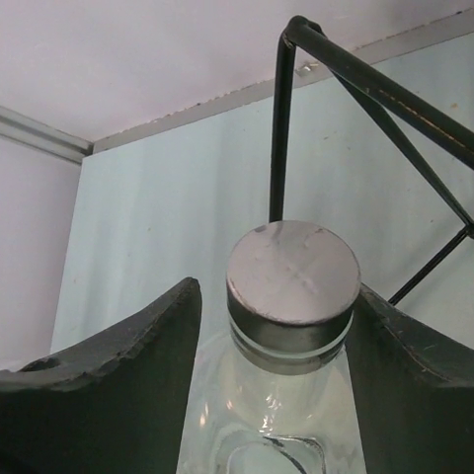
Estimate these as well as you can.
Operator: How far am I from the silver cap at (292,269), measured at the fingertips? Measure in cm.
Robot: My estimate: 4.9 cm.
